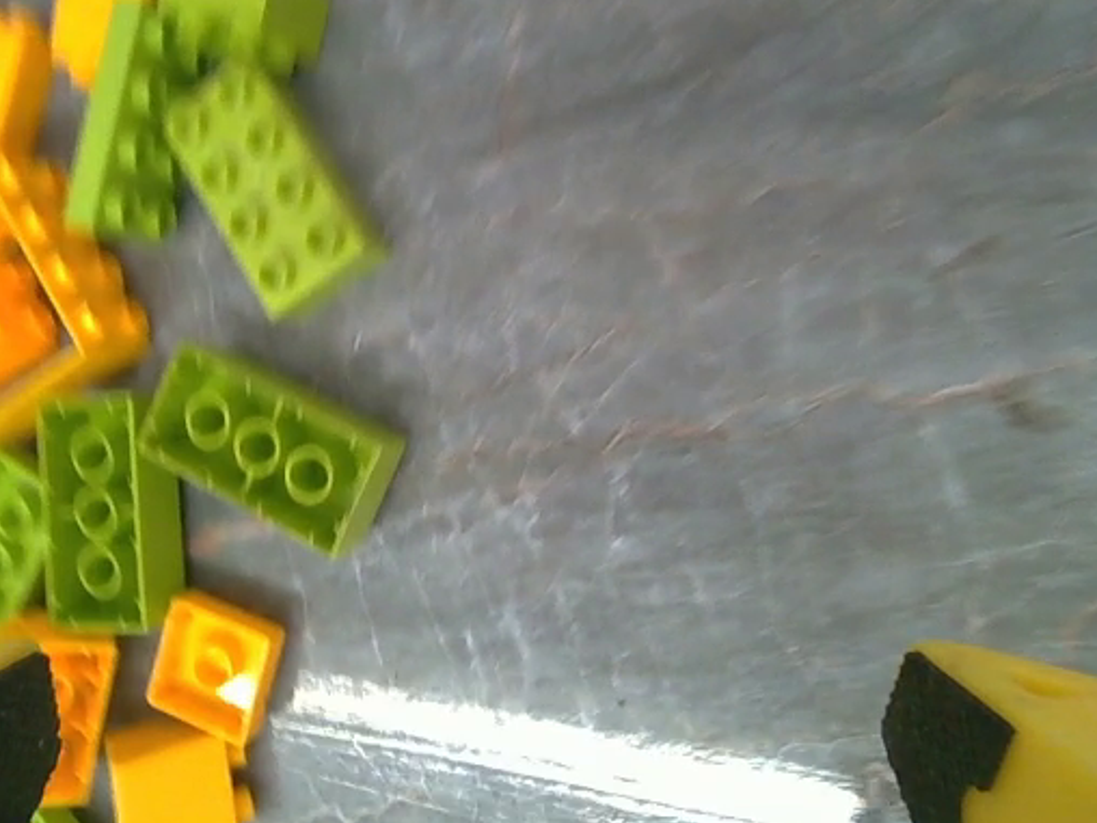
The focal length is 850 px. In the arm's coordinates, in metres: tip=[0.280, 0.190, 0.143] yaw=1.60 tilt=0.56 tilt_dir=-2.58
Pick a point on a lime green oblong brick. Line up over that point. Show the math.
Lime green oblong brick: pixel (268, 448)
Spot straight below the gripper: (620, 511)
Gap right in the image ≈ -0.092 m
Gap up in the image ≈ 0.015 m
Image right, in the arm's axes = (cos(yaw), sin(yaw)) = (cos(1.60), sin(1.60)) = (-0.029, 1.000)
Image up, in the arm's axes = (-sin(yaw), cos(yaw)) = (-1.000, -0.029)
Move = gap right × image right + gap up × image up = -0.092 × (-0.029, 1.000) + 0.015 × (-1.000, -0.029) = (-0.012, -0.092) m
New position = tip + move = (0.280, 0.190) + (-0.012, -0.092) = (0.268, 0.098) m
Length of the move = √((-0.012)² + (-0.092)²) = 0.093 m
Lined up to begin with (within 0.02 m)? 0.093 ≥ 0.02, so no
